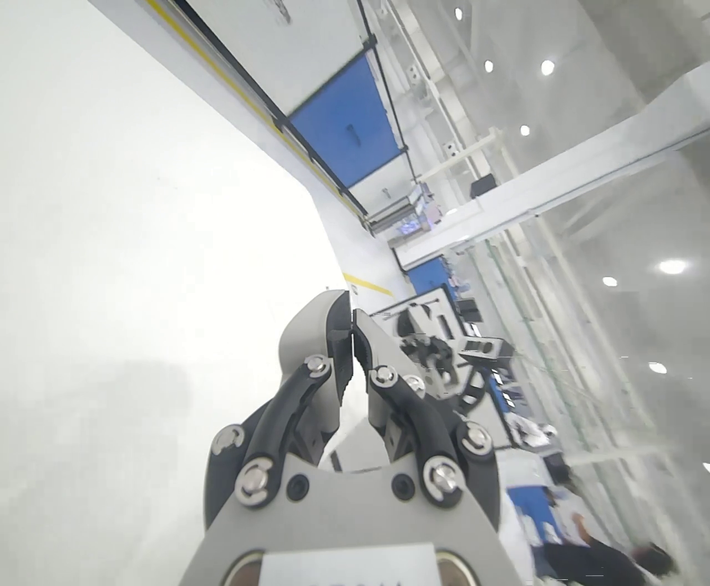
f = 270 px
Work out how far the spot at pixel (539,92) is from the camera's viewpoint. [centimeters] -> 288.3
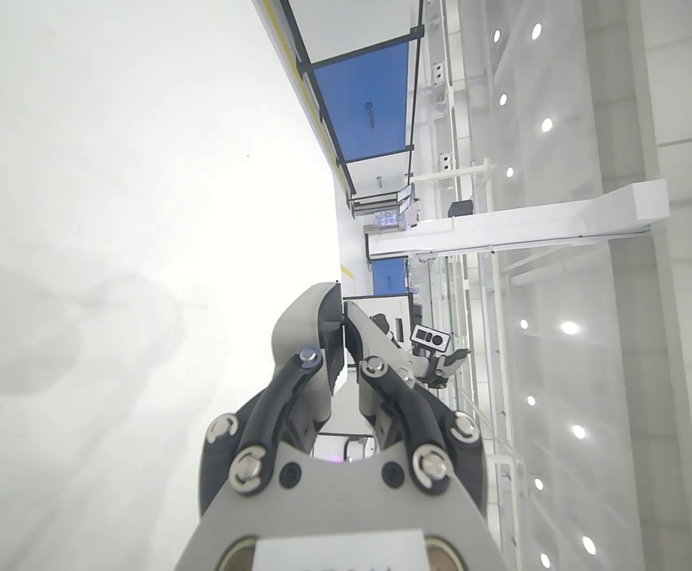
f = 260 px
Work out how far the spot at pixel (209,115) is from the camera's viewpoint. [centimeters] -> 21.6
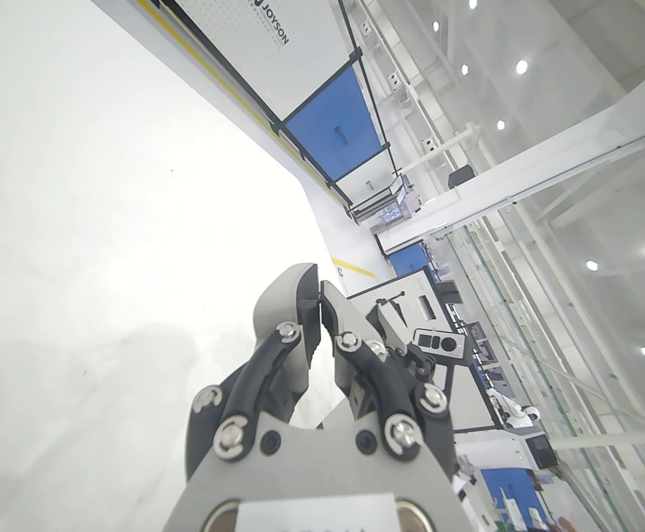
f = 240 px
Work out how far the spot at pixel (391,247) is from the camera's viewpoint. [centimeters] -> 360.6
